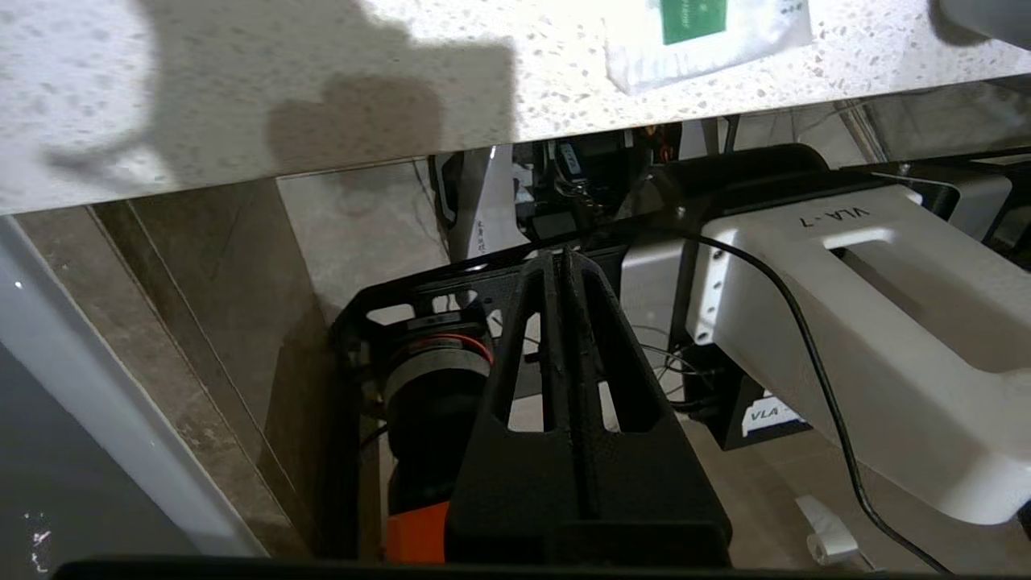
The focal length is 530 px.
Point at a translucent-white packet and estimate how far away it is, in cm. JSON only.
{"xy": [674, 39], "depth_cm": 23.4}
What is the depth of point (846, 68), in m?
0.272
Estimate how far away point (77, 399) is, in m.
0.577
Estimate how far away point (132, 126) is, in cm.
21.7
